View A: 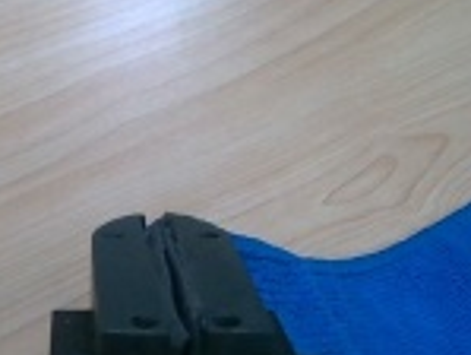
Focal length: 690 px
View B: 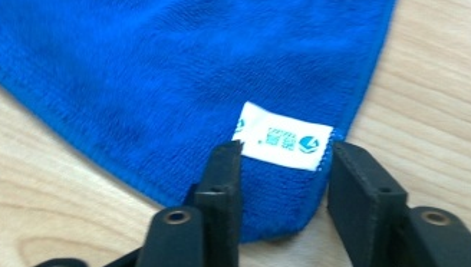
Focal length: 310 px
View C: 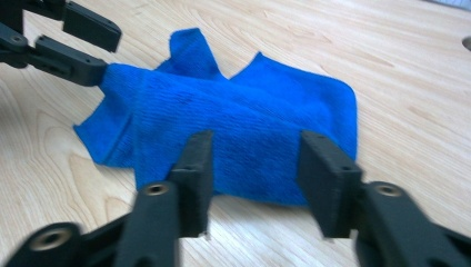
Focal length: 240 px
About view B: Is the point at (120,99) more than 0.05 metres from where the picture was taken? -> yes
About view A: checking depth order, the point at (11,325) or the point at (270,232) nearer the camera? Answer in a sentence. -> Comparing the point at (11,325) and the point at (270,232), the smaller distance from the camera belongs to the point at (11,325).
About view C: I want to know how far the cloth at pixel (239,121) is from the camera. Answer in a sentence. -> The camera is separated from the cloth at pixel (239,121) by 0.145 metres.
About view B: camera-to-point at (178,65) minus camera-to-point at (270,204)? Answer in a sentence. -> How much farther the point at (178,65) is than the point at (270,204) from the camera: 0.035 metres.
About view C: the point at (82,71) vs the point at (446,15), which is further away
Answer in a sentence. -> Checking the point at (82,71) against the point at (446,15), the farther from the camera turns out to be the point at (446,15).
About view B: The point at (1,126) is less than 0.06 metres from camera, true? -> no
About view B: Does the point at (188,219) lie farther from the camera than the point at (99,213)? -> no
